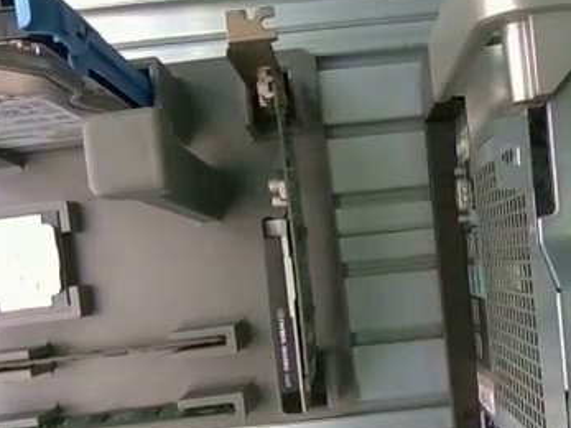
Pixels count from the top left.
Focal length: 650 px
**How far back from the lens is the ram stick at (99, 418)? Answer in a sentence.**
From the lens, the ram stick at (99, 418) is about 36 centimeters away.

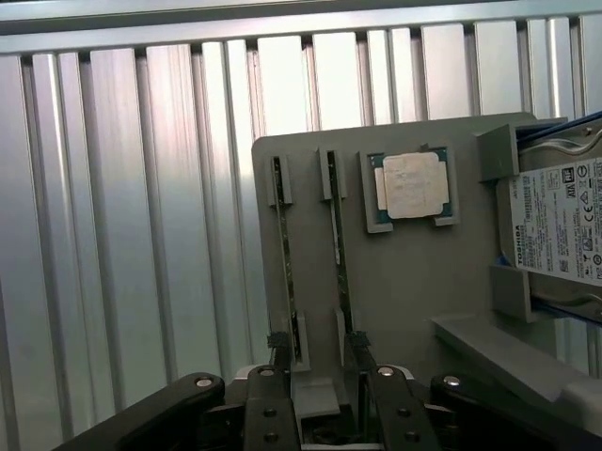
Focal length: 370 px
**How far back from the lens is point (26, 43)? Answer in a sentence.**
From the lens, point (26, 43) is about 26 centimeters away.

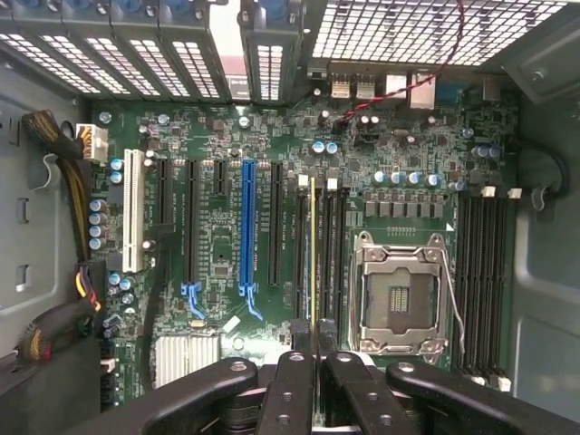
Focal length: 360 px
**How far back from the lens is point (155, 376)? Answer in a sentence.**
From the lens, point (155, 376) is about 26 centimeters away.

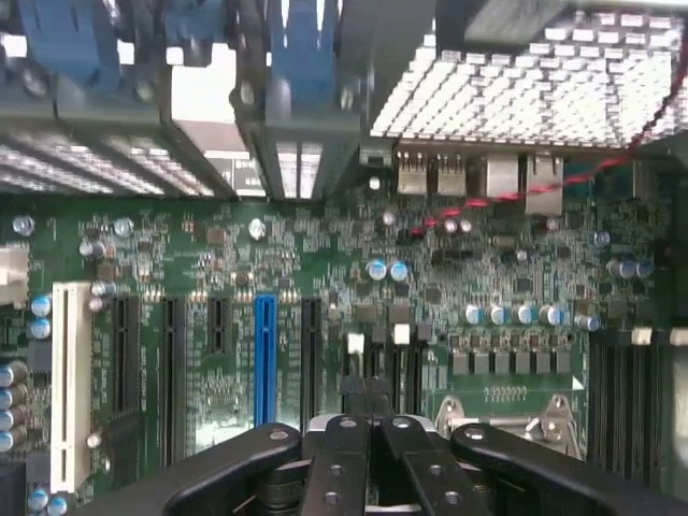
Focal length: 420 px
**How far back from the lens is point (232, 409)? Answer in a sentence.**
From the lens, point (232, 409) is about 19 centimeters away.

